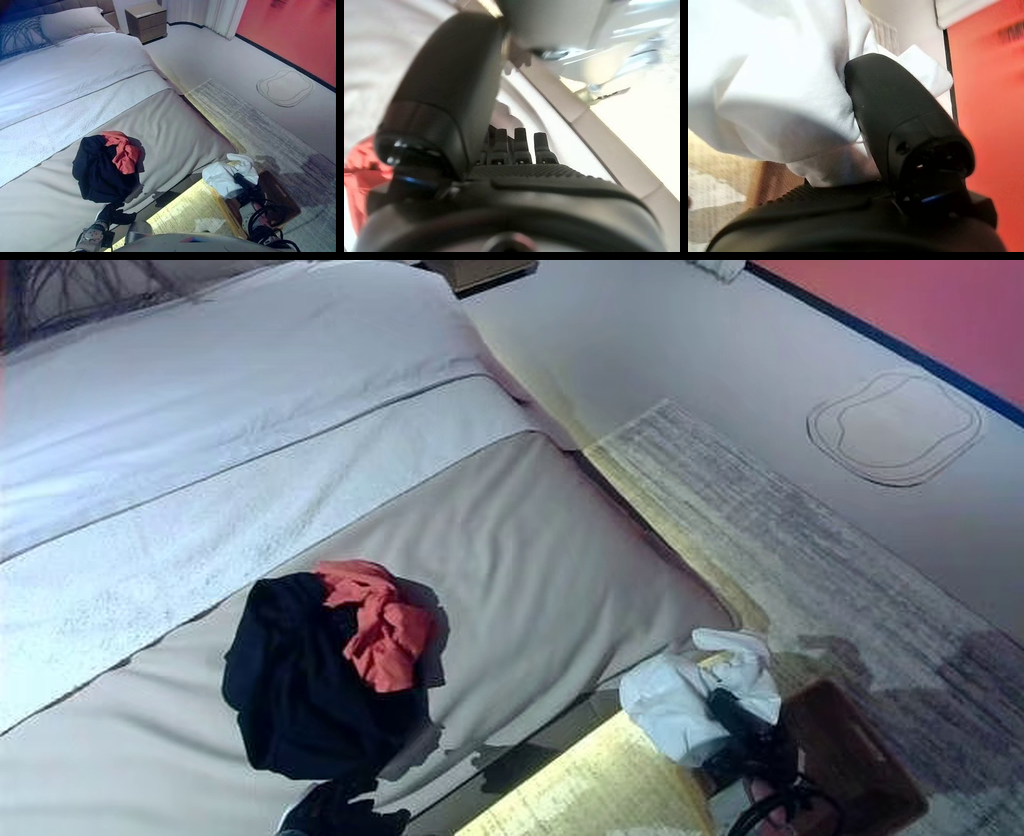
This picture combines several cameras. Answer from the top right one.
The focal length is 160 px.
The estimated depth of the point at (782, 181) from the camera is 47.5 centimetres.
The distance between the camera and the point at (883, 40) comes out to 159.2 centimetres.
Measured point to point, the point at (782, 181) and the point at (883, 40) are 158.0 centimetres apart.
